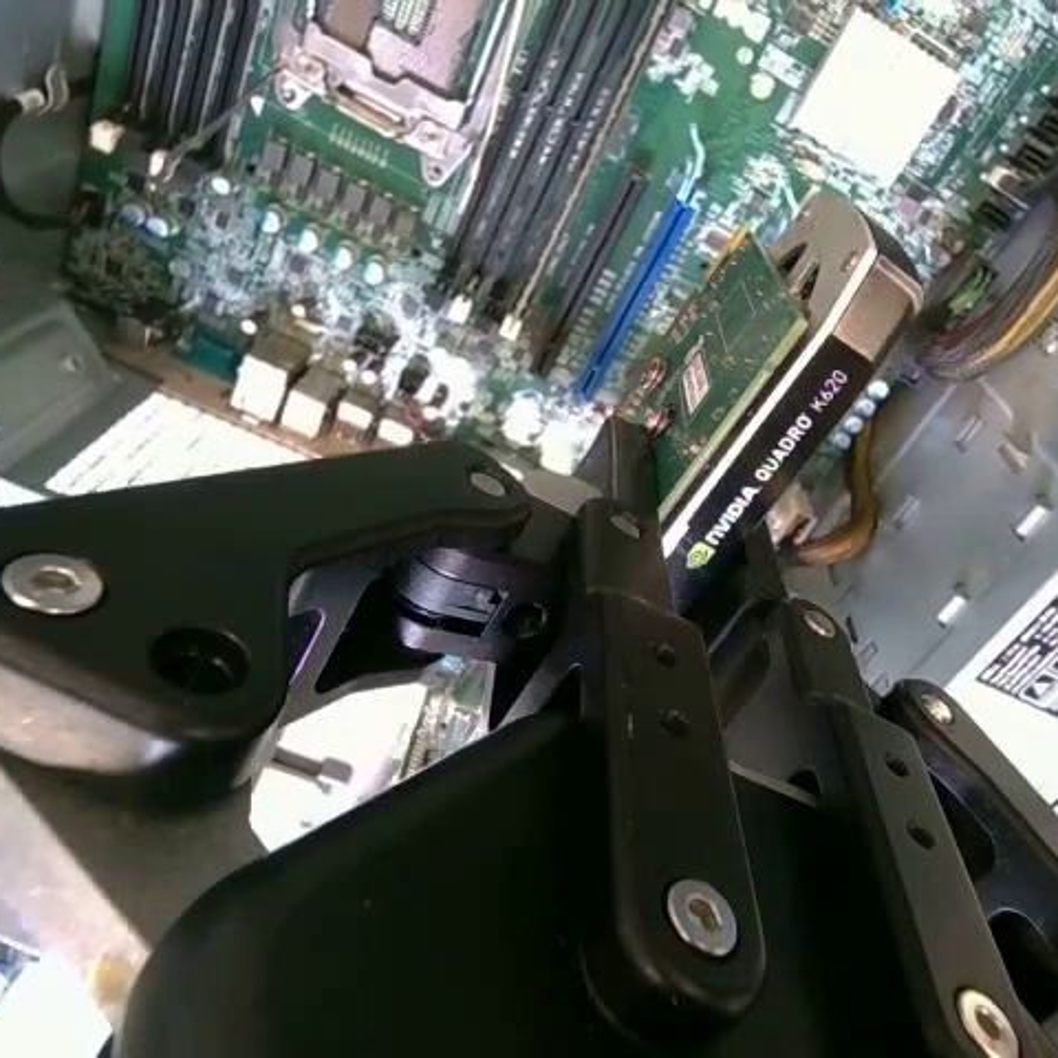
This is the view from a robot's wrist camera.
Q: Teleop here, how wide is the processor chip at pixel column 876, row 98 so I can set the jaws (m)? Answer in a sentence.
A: The processor chip at pixel column 876, row 98 has a width of 0.045 m.
